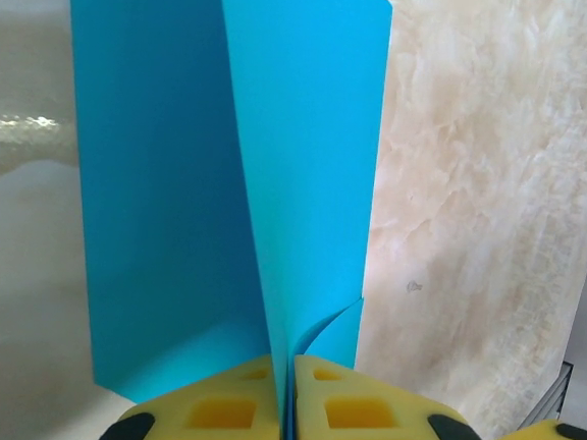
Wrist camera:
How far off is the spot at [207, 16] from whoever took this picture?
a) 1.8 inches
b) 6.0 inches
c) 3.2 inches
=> c
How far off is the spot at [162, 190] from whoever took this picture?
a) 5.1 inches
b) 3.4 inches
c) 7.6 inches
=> b
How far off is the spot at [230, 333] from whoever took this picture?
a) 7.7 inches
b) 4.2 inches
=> b
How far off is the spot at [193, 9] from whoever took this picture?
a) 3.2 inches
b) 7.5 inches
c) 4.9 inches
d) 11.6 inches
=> a
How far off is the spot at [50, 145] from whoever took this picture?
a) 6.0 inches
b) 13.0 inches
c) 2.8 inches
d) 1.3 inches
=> c
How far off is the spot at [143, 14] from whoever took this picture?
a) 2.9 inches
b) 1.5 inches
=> a
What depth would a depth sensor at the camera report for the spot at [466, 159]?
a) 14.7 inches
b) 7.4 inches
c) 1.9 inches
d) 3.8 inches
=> b
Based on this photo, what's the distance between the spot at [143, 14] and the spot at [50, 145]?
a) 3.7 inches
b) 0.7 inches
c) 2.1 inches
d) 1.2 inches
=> d
